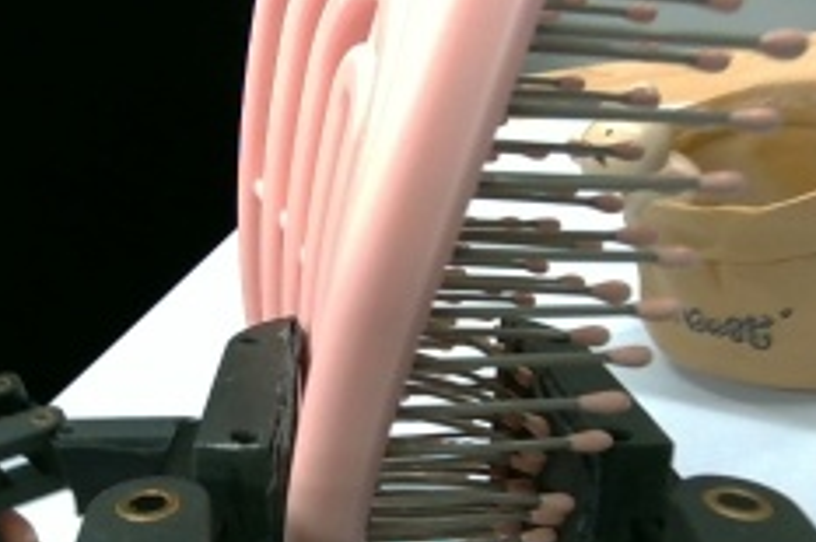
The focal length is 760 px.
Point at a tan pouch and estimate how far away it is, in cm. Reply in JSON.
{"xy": [803, 291], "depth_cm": 21.4}
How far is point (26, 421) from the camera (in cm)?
18.2
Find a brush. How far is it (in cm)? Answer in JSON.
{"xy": [404, 239], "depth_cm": 5.8}
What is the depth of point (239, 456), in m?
0.07
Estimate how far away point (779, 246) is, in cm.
20.7
